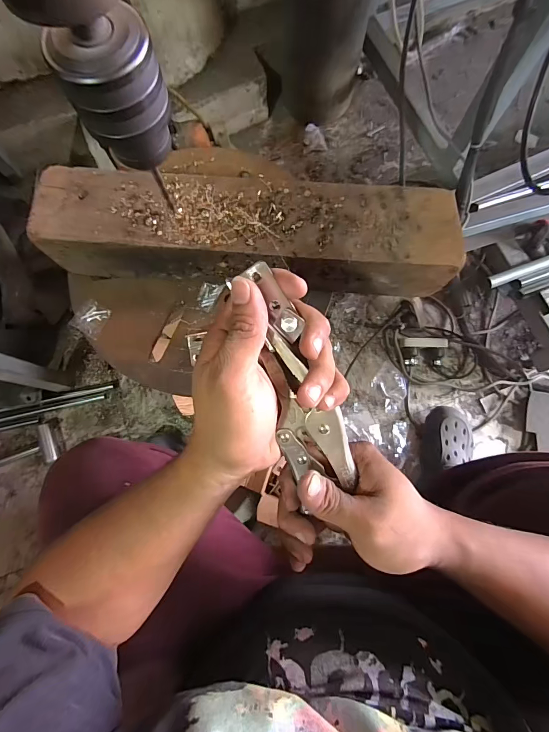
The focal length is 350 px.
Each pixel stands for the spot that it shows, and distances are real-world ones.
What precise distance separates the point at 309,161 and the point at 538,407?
0.910m

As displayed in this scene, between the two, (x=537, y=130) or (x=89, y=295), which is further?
(x=537, y=130)

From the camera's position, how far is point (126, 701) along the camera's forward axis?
13.17 inches

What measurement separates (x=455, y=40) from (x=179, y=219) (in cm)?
137.7

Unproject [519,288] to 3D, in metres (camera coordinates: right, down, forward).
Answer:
(0.544, -0.172, 0.781)

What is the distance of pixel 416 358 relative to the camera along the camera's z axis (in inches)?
36.55

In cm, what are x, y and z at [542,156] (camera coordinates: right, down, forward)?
(67.2, -52.6, 88.2)

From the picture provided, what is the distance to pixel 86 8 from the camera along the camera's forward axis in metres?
0.150

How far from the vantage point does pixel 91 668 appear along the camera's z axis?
0.871ft

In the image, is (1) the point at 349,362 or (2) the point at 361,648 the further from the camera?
(1) the point at 349,362

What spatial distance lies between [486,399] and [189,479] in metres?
0.896

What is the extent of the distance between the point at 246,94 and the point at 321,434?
1.085 meters

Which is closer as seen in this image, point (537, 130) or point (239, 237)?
point (239, 237)

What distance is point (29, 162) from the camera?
996mm

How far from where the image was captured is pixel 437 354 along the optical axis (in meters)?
0.916

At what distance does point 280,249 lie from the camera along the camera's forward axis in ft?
1.092

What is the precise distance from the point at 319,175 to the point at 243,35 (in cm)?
41.5

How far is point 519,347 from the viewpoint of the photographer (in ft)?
3.060

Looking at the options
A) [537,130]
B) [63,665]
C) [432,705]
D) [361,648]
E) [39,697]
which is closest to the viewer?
[39,697]

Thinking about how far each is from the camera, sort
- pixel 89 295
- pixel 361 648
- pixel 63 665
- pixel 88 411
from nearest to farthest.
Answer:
pixel 63 665 → pixel 361 648 → pixel 89 295 → pixel 88 411

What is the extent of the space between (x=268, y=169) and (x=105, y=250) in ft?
0.753

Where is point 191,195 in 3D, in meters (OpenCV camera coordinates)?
(-0.081, -0.166, 0.343)

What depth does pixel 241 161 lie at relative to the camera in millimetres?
444
